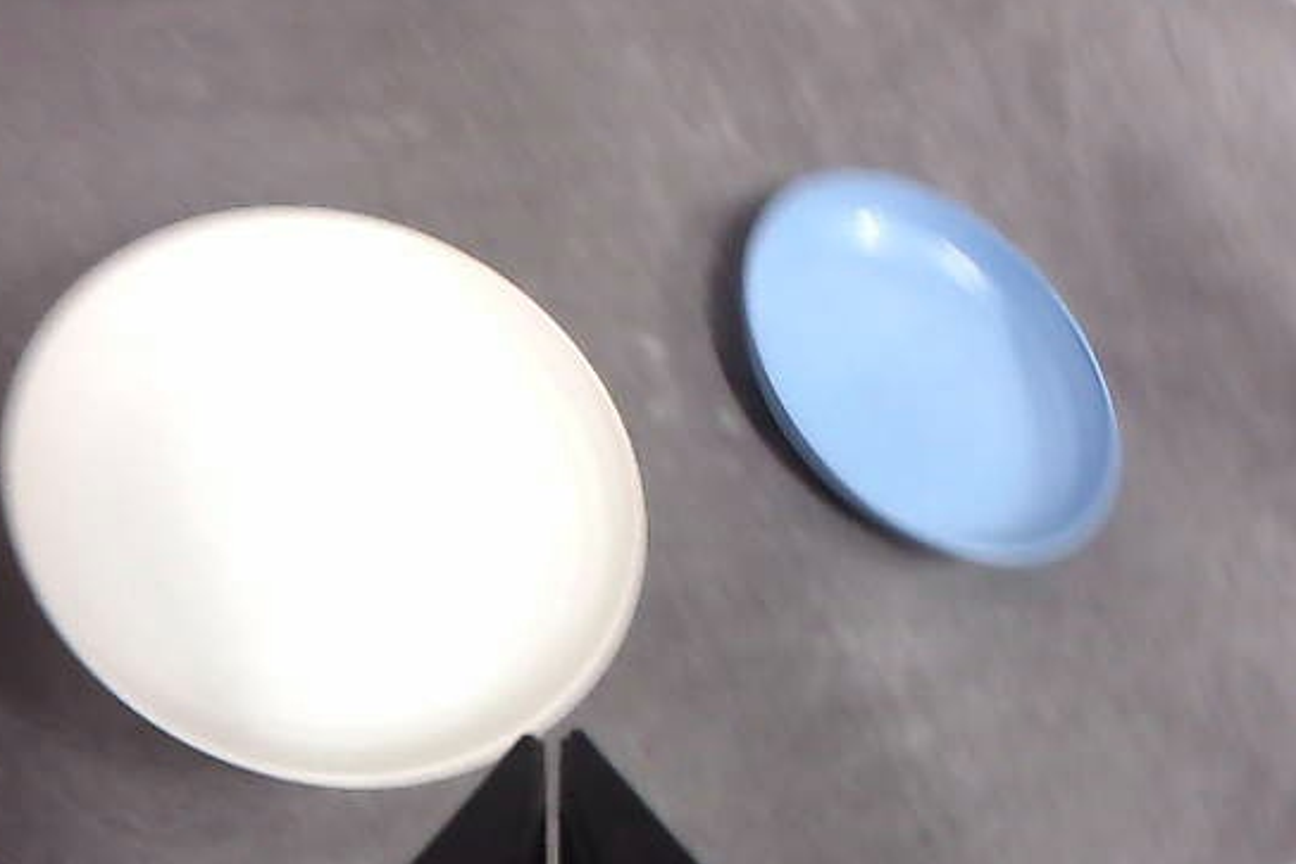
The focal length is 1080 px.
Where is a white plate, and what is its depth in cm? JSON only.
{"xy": [320, 493], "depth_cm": 36.2}
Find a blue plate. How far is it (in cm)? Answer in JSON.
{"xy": [930, 365], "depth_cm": 51.3}
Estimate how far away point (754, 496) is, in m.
0.44
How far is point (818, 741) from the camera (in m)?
0.40
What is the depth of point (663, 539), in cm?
41.3
